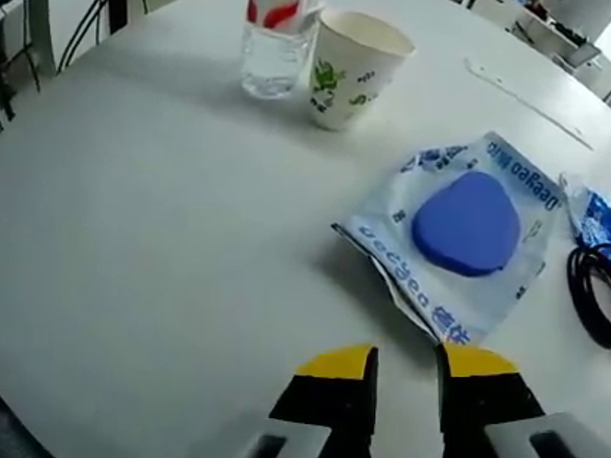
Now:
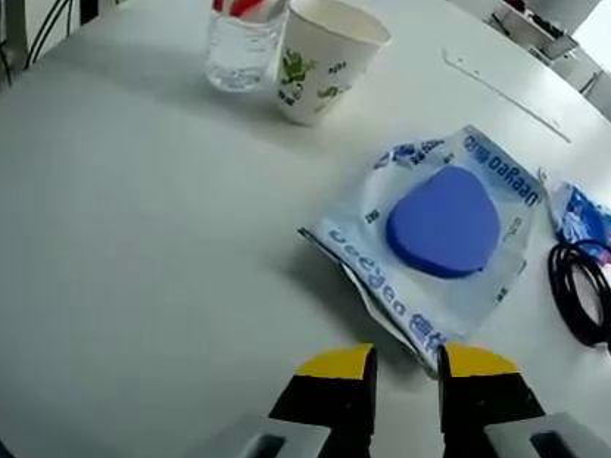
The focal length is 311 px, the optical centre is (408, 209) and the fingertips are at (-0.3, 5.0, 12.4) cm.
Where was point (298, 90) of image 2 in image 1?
[329, 98]
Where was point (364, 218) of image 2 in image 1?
[391, 218]
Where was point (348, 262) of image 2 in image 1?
[376, 255]
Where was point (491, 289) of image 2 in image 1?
[510, 287]
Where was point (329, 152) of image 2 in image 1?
[358, 156]
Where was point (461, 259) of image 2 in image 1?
[482, 258]
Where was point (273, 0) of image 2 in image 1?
[304, 14]
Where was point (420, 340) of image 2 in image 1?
[441, 331]
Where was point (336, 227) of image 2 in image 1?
[365, 223]
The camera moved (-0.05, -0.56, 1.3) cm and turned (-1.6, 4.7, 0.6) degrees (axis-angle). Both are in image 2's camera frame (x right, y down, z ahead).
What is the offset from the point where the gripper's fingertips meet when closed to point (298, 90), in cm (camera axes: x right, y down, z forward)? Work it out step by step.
In image 1: (329, 98)
Lens distortion: too large to triangulate
Estimated depth ~ 19.0 cm
Right of the camera ~ -7.5 cm
Down from the camera ~ -8.1 cm
From the fingertips = (right, down, depth) - fingertips = (-7.5, -8.1, 19.0) - (-0.3, 5.0, 12.4) = (-7.2, -13.1, 6.6) cm
Is that point where the fingertips would close? no
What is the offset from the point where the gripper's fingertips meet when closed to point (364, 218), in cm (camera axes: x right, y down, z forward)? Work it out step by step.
In image 1: (391, 218)
Lens distortion: small
Without the rotation = (391, 218) rotated by (1.6, -4.7, -0.6) degrees = (365, 210)
Shift in y = 210 - 218 = -8 px, too small to triangulate
Estimated depth ~ 18.5 cm
Right of the camera = (x - centre x) * depth / focal length = (364 - 408) * 18.5 / 311 = -2.6 cm
Down from the camera = (y - centre y) * depth / focal length = (218 - 209) * 18.5 / 311 = 0.5 cm
From the fingertips = (right, down, depth) - fingertips = (-2.6, 0.5, 18.5) - (-0.3, 5.0, 12.4) = (-2.3, -4.5, 6.1) cm
Is that point where the fingertips would close? no
